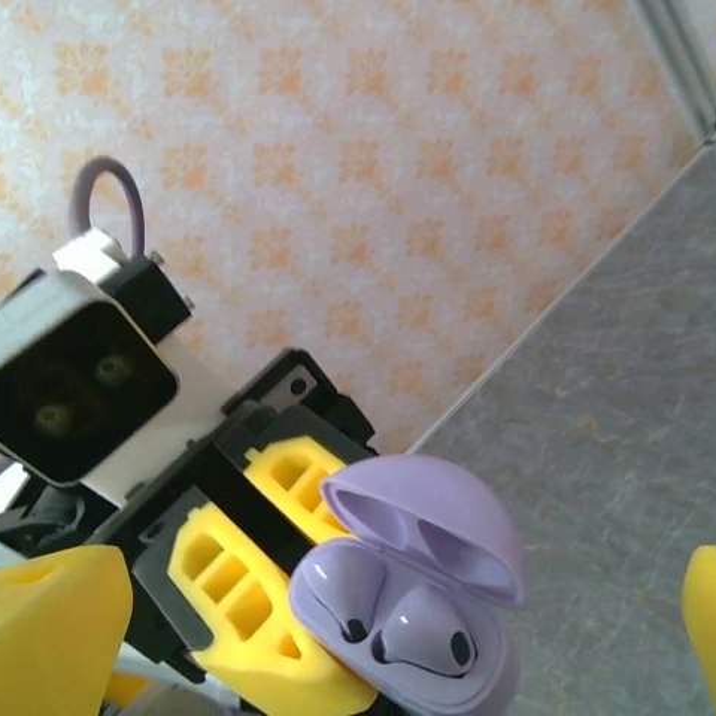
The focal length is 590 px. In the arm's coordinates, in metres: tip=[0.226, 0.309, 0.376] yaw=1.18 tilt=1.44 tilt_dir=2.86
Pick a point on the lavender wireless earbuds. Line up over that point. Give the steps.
Lavender wireless earbuds: at (421, 645)
Where the gripper would land: (472, 620)
Gap right in the image ≈ -0.008 m
Gap up in the image ≈ -0.003 m
Image right, in the arm's axes = (cos(yaw), sin(yaw)) = (cos(1.18), sin(1.18)) = (0.381, 0.925)
Image up, in the arm's axes = (-sin(yaw), cos(yaw)) = (-0.925, 0.381)
Move = gap right * image right + gap up * image up = -0.008 * (0.381, 0.925) + (-0.003) * (-0.925, 0.381) = (0.000, -0.009) m
Goal = tip + move = (0.226, 0.309) + (0.000, -0.009) = (0.226, 0.300) m
Distance to move = sqrt(0.000^2 + (-0.009)^2) = 0.009 m
Lined up already (within 0.02 m)? 0.009 < 0.02, so yes
